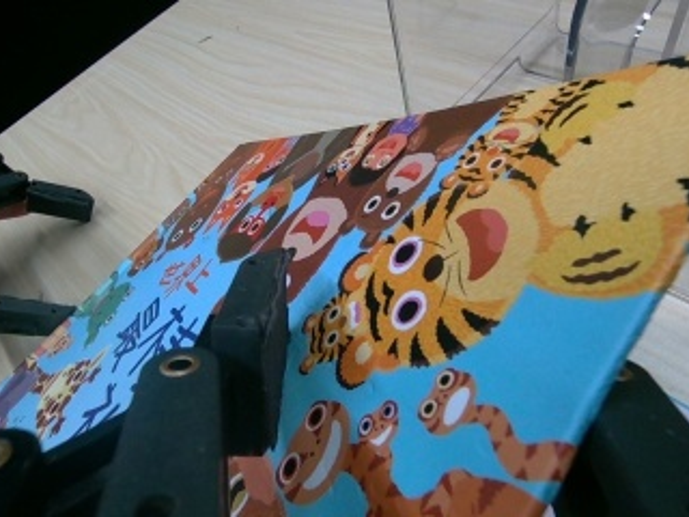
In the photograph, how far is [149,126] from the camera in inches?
15.04

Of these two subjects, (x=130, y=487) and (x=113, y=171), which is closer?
(x=130, y=487)

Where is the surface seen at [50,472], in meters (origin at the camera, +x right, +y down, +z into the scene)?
(-0.039, 0.029, 0.060)

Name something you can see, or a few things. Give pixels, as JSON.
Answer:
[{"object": "book", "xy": [472, 248]}]

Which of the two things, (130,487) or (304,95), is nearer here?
(130,487)

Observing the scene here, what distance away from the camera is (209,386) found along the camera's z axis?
0.212 feet

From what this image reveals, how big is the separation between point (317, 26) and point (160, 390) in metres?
0.402

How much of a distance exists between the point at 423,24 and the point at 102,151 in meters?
0.294

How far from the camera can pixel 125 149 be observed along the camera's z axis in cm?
37.3

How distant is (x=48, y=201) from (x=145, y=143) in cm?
9.1

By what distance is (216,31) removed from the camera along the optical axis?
448 millimetres

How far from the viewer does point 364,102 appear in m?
0.327

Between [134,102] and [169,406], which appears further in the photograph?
[134,102]

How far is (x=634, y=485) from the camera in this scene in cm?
5.0

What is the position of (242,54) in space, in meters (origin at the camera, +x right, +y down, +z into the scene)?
(-0.090, -0.180, 0.408)

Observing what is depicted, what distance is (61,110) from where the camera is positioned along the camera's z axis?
444mm

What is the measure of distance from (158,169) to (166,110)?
0.073 metres

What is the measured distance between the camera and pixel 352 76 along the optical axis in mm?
347
